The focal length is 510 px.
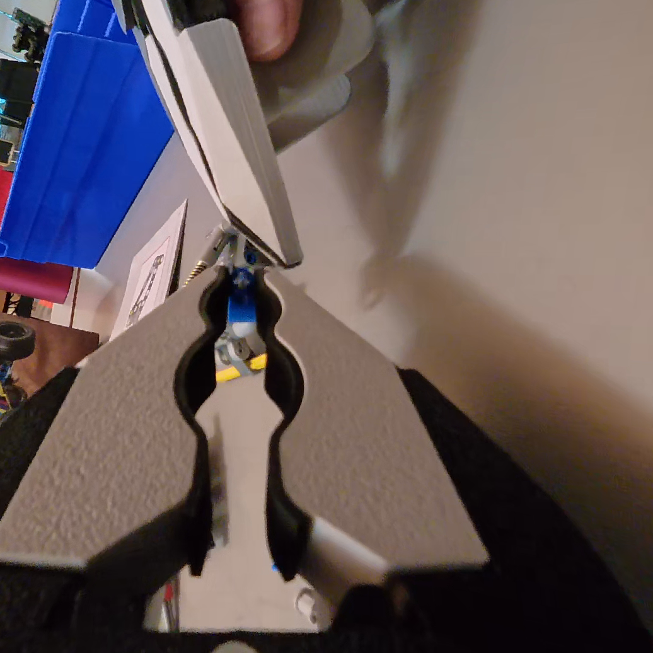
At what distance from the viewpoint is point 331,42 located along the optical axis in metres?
0.15

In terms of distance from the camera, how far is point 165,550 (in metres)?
0.07

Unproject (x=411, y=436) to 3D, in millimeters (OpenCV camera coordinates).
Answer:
(12, 18, 86)

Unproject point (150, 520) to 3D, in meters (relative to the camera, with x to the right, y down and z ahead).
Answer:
(-0.024, 0.026, 0.065)

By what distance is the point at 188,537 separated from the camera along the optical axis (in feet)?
0.23

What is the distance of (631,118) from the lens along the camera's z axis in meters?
0.12

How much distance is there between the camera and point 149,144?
0.40m

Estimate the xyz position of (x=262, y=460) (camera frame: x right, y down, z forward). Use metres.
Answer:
(-0.026, 0.051, 0.192)

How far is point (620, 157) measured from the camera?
117 millimetres

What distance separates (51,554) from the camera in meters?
0.06

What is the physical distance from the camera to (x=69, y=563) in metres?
0.06

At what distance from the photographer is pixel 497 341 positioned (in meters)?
0.13

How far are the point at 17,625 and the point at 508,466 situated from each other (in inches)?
2.76
